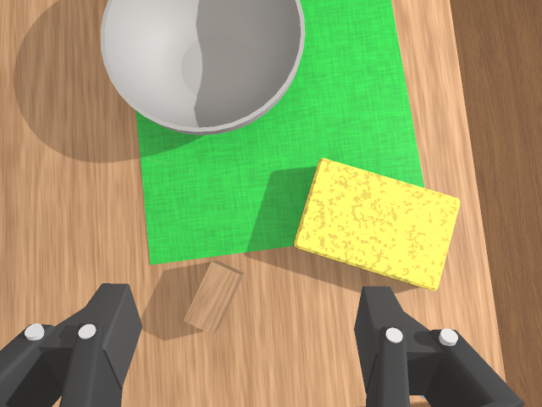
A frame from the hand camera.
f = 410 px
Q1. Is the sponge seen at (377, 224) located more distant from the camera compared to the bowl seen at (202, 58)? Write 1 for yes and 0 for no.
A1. 0

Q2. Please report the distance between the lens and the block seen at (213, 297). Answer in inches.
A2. 11.5

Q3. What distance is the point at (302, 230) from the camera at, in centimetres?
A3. 29.6

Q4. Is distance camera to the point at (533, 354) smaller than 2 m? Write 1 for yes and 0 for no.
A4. 1

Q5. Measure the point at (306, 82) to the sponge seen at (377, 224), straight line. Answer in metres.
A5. 0.132

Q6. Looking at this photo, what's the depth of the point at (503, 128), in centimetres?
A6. 128.6

